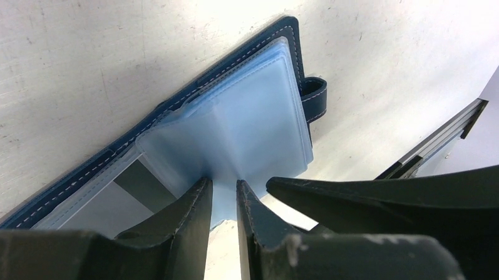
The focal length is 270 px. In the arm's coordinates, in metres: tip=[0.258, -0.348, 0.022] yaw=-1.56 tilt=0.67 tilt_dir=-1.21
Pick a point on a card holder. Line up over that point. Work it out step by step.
Card holder: at (42, 203)
Where the gripper would land: (217, 178)
Gap right in the image ≈ -0.078 m
Gap up in the image ≈ 0.026 m (as if seen from straight overhead; perspective puts the point's pixel below the landing spot)
Image right, in the arm's axes = (cos(yaw), sin(yaw)) = (cos(-1.56), sin(-1.56)) = (0.011, -1.000)
Image up, in the arm's axes = (-sin(yaw), cos(yaw)) = (1.000, 0.011)
Move = gap right × image right + gap up × image up = -0.078 × (0.011, -1.000) + 0.026 × (1.000, 0.011) = (0.025, 0.078) m
New position = tip + move = (0.258, -0.348) + (0.025, 0.078) = (0.283, -0.270) m
Length of the move = √(0.025² + 0.078²) = 0.082 m
Lined up before the move (within 0.02 m)? 0.082 ≥ 0.02, so no
